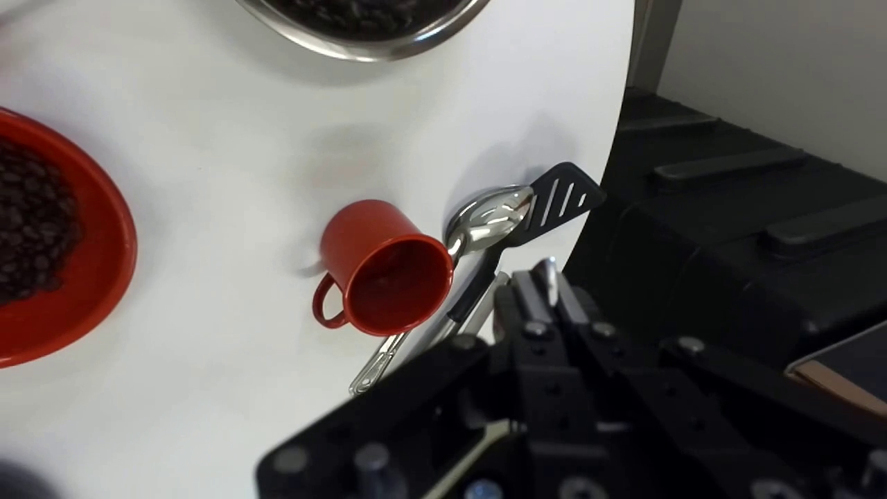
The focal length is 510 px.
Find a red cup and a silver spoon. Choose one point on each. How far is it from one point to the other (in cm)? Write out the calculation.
Red cup: at (396, 283), depth ≈ 41.3 cm
Silver spoon: at (548, 275), depth ≈ 16.4 cm
Difference across the image ≈ 7.4 cm
Depth difference = 41.3 − 16.4 = 24.9 cm
Straight-line distance = √(difference across the image² + depth difference²) = √(7.4² + 24.9²) = 26.0 cm
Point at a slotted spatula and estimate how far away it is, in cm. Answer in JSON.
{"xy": [560, 200], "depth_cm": 45.5}
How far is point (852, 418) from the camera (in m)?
0.098
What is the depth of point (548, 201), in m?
0.451
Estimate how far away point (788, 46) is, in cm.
103.5
